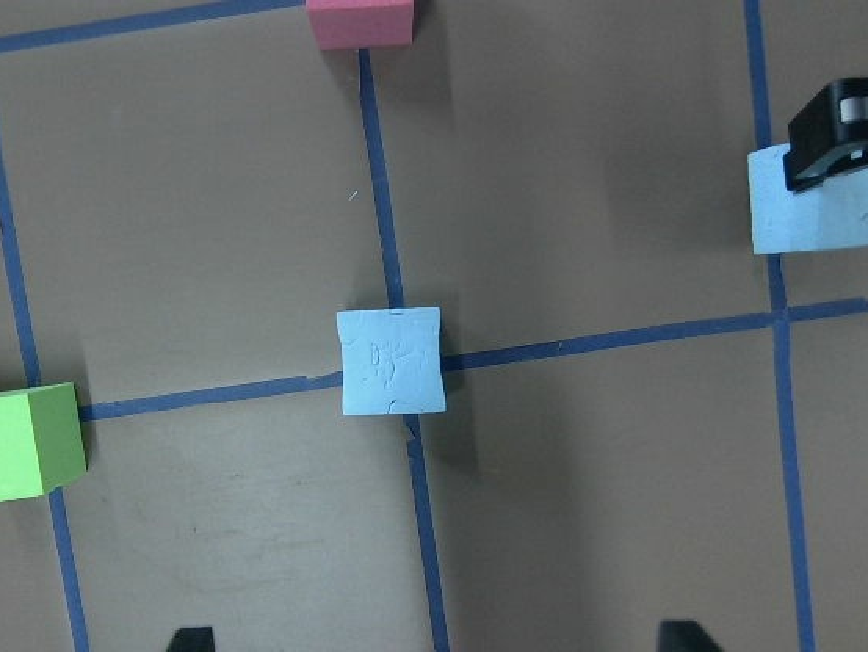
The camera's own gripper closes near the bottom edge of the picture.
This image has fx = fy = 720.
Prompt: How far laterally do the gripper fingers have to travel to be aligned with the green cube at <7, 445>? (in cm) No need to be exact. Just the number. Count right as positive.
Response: -23

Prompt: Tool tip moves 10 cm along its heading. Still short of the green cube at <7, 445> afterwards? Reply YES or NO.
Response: YES

